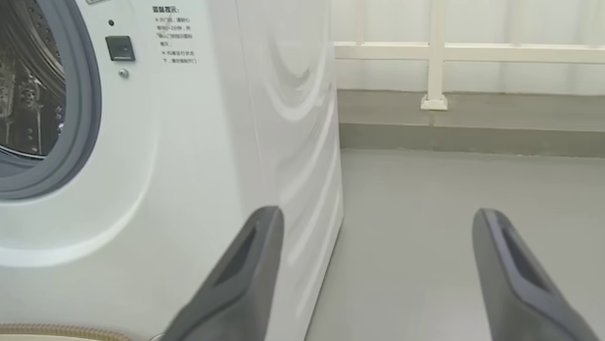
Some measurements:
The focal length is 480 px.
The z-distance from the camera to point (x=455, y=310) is 30 inches.
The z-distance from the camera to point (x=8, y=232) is 24 inches.
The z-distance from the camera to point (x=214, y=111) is 17 inches.
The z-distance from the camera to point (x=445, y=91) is 56 inches.
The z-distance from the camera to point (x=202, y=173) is 18 inches.
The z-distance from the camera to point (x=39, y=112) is 31 inches.
